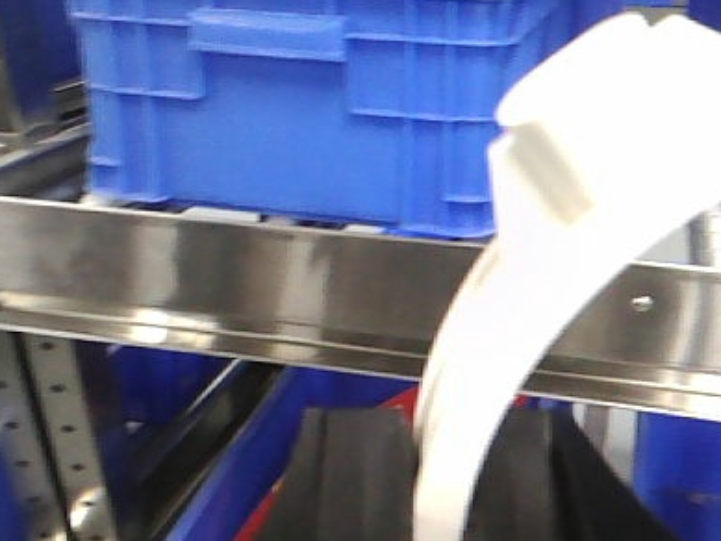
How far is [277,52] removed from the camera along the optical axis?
57.8 cm

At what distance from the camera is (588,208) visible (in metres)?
0.09

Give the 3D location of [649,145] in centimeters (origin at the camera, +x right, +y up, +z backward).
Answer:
(2.8, 1.2, -8.8)

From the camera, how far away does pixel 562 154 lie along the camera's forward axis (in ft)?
0.30

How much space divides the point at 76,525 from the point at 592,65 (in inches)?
36.14

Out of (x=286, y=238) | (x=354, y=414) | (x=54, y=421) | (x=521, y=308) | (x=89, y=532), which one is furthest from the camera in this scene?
(x=89, y=532)

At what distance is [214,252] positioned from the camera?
2.079 ft

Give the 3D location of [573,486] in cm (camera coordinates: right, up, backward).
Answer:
(2.2, -2.2, -9.5)

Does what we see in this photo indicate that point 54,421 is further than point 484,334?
Yes

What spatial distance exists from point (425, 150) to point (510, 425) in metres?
0.51

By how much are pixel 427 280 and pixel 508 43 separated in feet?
0.54

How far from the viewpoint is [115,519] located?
36.44 inches

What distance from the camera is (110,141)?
0.68 m

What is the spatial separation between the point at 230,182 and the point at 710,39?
584 millimetres

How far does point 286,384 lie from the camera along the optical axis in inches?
47.06

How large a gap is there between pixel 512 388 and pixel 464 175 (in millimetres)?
519

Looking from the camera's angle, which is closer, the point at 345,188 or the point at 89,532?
the point at 345,188

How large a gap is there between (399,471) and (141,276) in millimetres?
587

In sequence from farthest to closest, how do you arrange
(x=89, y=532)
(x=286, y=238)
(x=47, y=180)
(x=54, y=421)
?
(x=89, y=532)
(x=54, y=421)
(x=47, y=180)
(x=286, y=238)

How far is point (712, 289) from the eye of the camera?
0.55 meters

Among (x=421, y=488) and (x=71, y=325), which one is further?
(x=71, y=325)

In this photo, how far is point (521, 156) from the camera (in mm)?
97

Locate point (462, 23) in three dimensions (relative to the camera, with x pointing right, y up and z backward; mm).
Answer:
(61, 150, -548)
